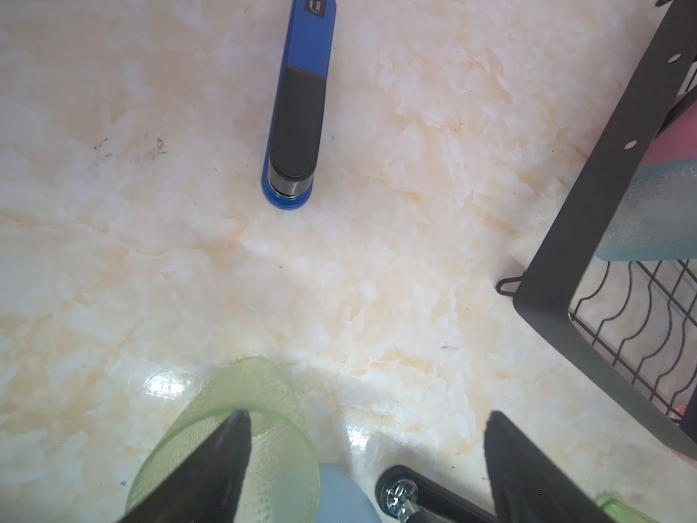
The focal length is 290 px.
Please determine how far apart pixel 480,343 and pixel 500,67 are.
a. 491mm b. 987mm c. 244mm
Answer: c. 244mm
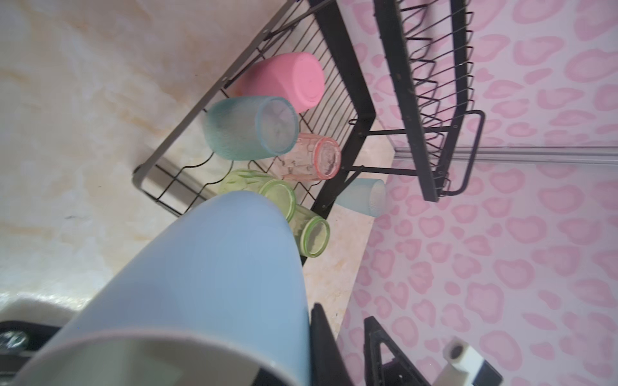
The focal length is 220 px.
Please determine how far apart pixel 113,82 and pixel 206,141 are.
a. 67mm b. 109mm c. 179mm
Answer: b. 109mm
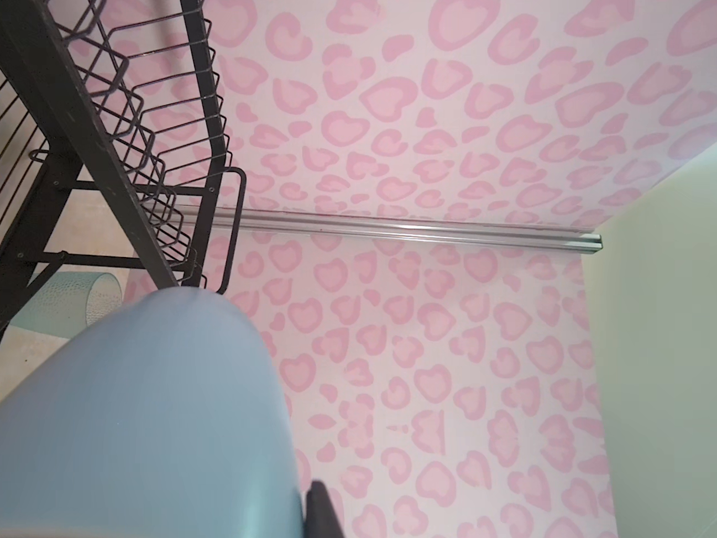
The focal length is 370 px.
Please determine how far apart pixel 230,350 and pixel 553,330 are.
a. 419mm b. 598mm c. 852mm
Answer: c. 852mm
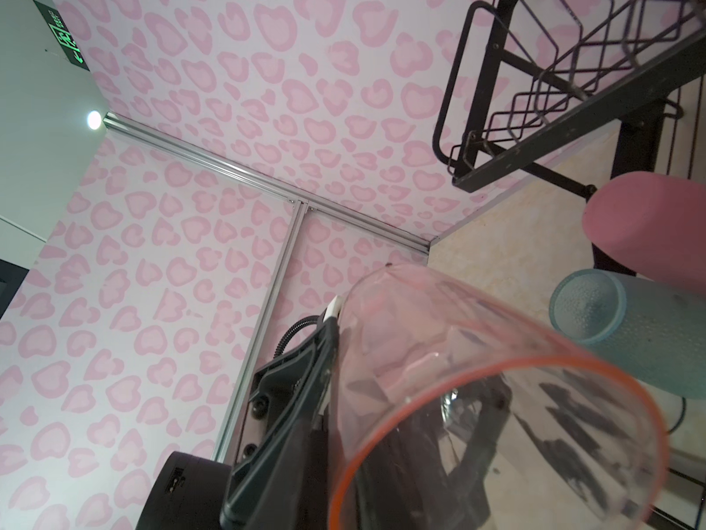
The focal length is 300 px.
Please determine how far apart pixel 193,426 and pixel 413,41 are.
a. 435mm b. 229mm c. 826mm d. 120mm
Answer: c. 826mm
